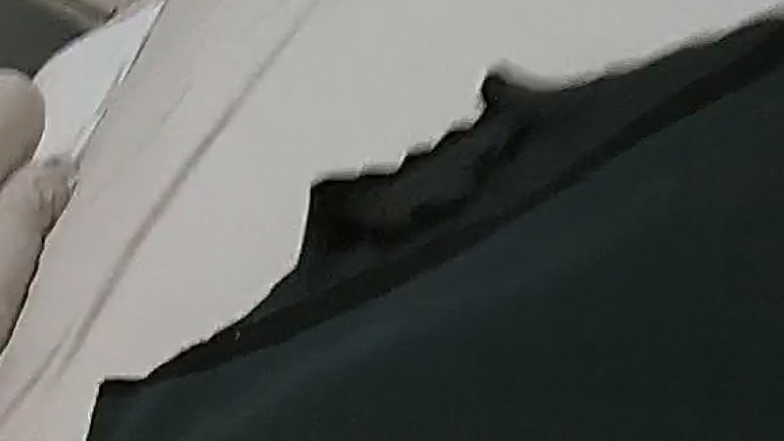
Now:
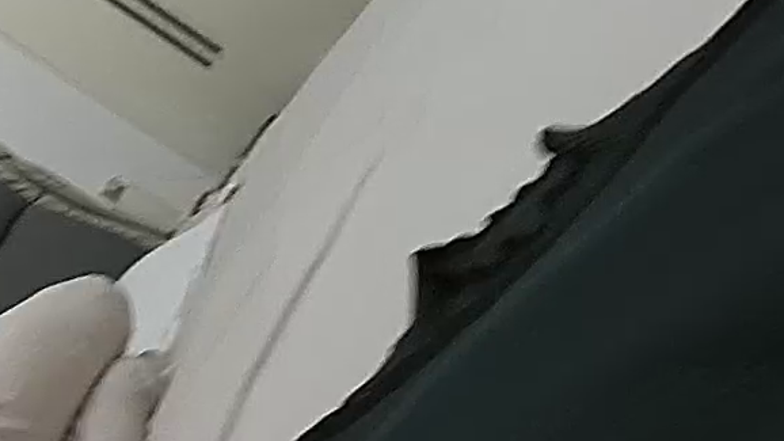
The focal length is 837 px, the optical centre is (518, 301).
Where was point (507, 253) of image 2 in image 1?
[422, 220]
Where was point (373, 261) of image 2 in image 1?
[282, 146]
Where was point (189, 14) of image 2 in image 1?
out of view
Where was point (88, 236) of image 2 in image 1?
[23, 11]
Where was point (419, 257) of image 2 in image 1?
[321, 190]
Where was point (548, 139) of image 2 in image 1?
[492, 88]
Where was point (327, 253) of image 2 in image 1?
[240, 111]
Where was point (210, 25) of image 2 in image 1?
out of view
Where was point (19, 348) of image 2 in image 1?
out of view
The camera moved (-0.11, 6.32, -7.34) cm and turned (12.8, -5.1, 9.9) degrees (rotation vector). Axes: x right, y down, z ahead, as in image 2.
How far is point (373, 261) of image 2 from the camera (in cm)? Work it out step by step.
Same point in image 1: (282, 146)
Lens distortion: too large to triangulate
Estimated depth ≈ 54.7 cm
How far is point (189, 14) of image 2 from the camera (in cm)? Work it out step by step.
Same point in image 1: out of view, so can't triangulate
Estimated depth ≈ 230.7 cm
